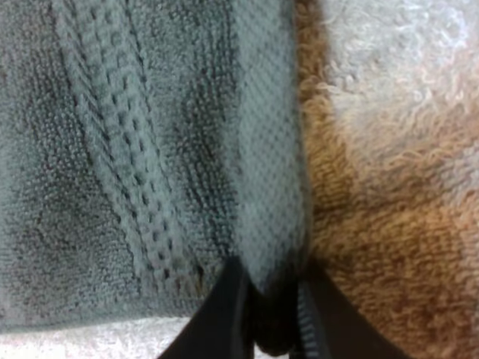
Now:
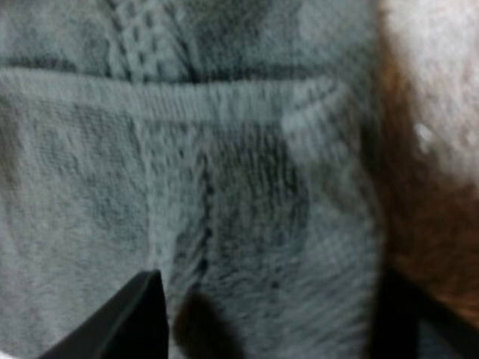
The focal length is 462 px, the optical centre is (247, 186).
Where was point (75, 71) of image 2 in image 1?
out of view
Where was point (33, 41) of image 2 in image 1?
out of view
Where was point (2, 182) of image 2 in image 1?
out of view
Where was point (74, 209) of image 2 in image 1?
out of view
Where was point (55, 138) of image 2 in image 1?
out of view
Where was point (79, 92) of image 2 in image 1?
out of view
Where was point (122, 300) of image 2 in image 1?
on the gripper
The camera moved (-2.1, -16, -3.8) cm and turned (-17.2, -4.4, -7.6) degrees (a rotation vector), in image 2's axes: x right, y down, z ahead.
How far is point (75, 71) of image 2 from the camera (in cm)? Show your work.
In image 1: out of view, so can't triangulate
Depth by eye ≈ 13.4 cm
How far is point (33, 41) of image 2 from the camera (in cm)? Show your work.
In image 1: out of view, so can't triangulate
Depth by eye ≈ 13.9 cm
